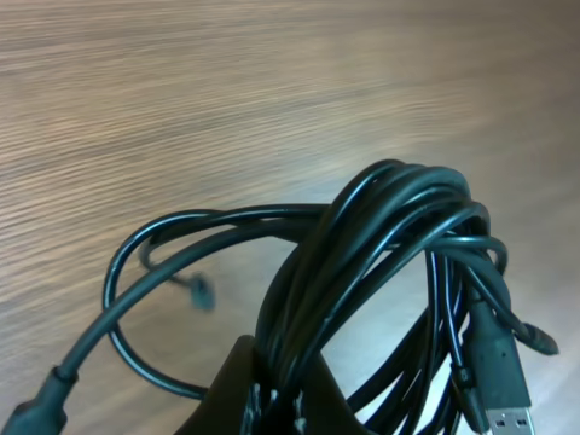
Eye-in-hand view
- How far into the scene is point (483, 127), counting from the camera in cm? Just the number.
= 36.3
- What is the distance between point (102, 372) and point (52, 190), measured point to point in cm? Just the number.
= 9.0
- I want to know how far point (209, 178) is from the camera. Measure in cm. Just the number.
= 22.4
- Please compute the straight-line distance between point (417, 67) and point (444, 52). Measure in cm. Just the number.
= 4.3
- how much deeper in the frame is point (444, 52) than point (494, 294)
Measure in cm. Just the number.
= 24.0
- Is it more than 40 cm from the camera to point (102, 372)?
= no
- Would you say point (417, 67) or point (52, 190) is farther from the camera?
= point (417, 67)
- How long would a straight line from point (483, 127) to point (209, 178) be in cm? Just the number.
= 27.0
